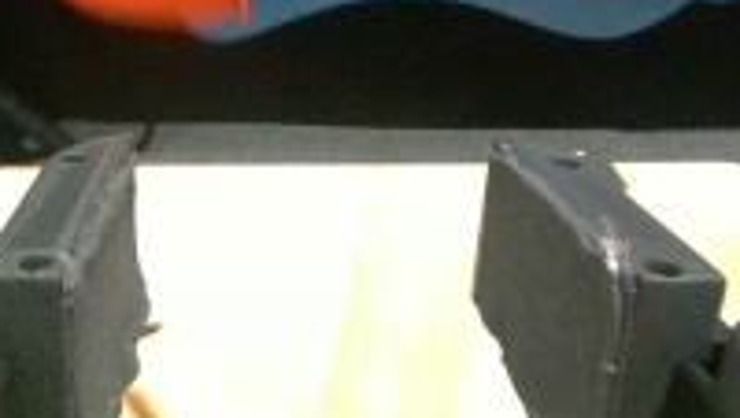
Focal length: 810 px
depth reading for point (160, 183) (meters) ... 0.62
point (593, 238) camera distance (meters) ... 0.09
point (660, 323) depth value (meters) ... 0.08
camera depth of point (316, 42) (meters) ... 1.56
point (342, 61) depth (from camera) (meters) ... 1.58
real distance point (342, 61) to point (160, 183) (meters) ... 1.00
